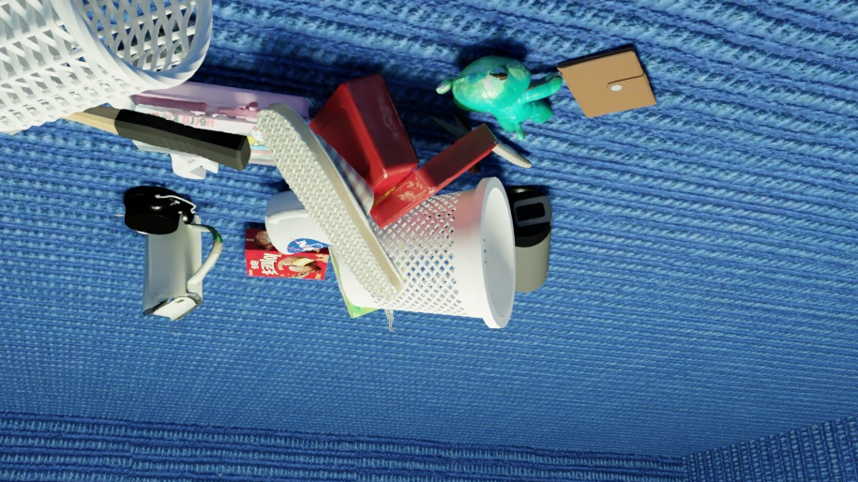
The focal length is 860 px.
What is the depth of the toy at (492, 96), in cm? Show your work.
Edges: (465, 67), (552, 113)
True span ≈ 11.2 cm
Span in pixels = √((552 − 465)² + (113 − 67)²) = 98 px
Depth = focal length × true span ÷ span in pixels = 860 × 11.2 ÷ 98 = 98.3 cm
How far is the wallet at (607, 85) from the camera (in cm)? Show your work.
Edges: (570, 92), (646, 73)
True span ≈ 9.0 cm
Span in pixels = √((646 − 570)² + (92 − 73)²) = 78 px
Depth = focal length × true span ÷ span in pixels = 860 × 9.0 ÷ 78 = 99.2 cm
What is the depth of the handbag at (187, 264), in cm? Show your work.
Edges: (181, 220), (181, 317)
True span ≈ 14.8 cm
Span in pixels = 317 − 220 = 97 px
Depth = focal length × true span ÷ span in pixels = 860 × 14.8 ÷ 97 = 131.2 cm
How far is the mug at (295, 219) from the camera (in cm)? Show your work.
Edges: (272, 195), (316, 250)
True span ≈ 10.0 cm
Span in pixels = √((316 − 272)² + (250 − 195)²) = 70 px
Depth = focal length × true span ÷ span in pixels = 860 × 10.0 ÷ 70 = 122.9 cm
